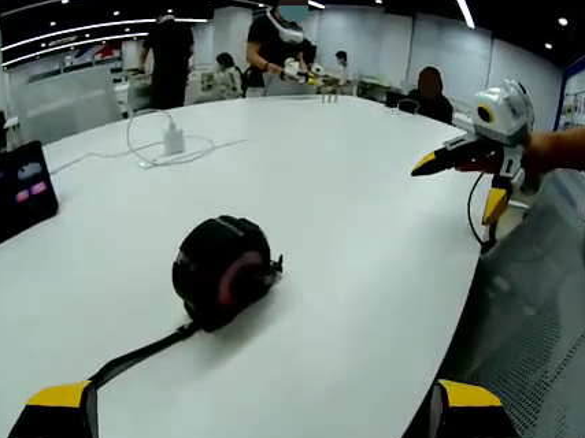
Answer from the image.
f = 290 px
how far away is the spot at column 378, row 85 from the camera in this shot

507.9 centimeters

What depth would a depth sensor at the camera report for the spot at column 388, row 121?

121.6 centimeters

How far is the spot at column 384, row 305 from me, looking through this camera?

27.6 centimeters

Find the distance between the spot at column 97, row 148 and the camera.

65.7 centimeters

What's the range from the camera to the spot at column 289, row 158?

61.6 centimeters

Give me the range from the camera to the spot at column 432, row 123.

144.7 centimeters

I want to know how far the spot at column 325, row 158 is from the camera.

63.9 centimeters

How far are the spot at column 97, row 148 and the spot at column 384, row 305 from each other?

78.9 centimeters

